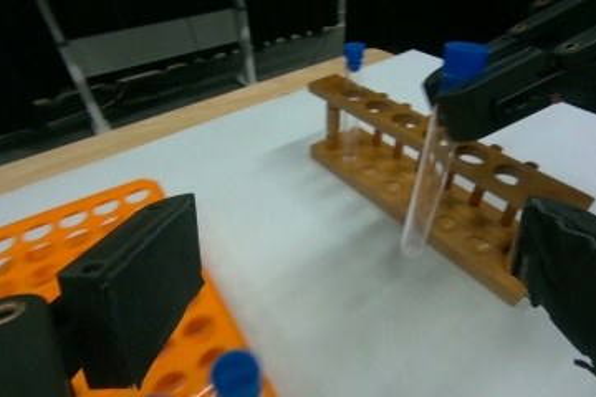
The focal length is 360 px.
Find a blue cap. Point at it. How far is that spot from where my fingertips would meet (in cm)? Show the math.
Where the fingertips would meet: at (353, 223), depth ≈ 11.4 cm
Blue cap: at (235, 377), depth ≈ 11.3 cm
Forward = object depth − fingertip depth = 11.3 − 11.4 = -0.1 cm
Right of the fingertips ≈ -3.7 cm
Down from the fingertips ≈ 4.9 cm
Distance = √(forward² + right² + down²) = √((-0.1)² + (-3.7)² + 4.9²) = 6.1 cm
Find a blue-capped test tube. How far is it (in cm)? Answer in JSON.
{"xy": [466, 55], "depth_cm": 13.8}
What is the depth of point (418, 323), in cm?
24.8
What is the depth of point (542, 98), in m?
0.135
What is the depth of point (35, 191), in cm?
35.4
